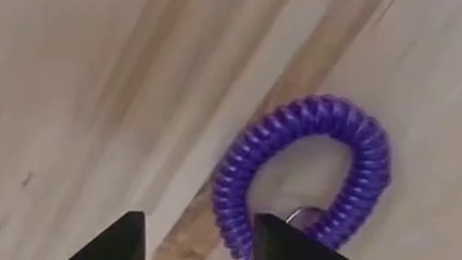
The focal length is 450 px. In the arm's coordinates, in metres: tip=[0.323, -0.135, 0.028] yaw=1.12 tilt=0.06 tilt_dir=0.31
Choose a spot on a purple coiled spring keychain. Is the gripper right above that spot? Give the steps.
Purple coiled spring keychain: pixel (319, 114)
Going straight down, the gripper lands at: (196, 186)
Error right in the picture ≈ 0.031 m
Error up in the picture ≈ 0.025 m
Picture right, in the arm's axes = (cos(yaw), sin(yaw)) = (cos(1.12), sin(1.12)) = (0.436, 0.900)
Picture up, in the arm's axes = (-sin(yaw), cos(yaw)) = (-0.900, 0.436)
Move = error right × picture right + error up × picture up = 0.031 × (0.436, 0.900) + 0.025 × (-0.900, 0.436) = (-0.009, 0.039) m
Target = tip + move = (0.323, -0.135) + (-0.009, 0.039) = (0.314, -0.096) m
Distance to move = √((-0.009)² + 0.039²) = 0.040 m
Lined up (within 0.02 m)? 0.040 ≥ 0.02, so no
